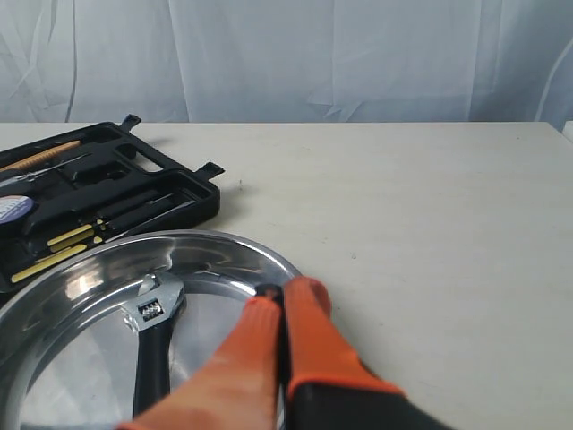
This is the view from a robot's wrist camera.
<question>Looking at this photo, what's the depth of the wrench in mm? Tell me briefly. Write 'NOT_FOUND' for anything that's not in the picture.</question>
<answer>339 mm or so.</answer>
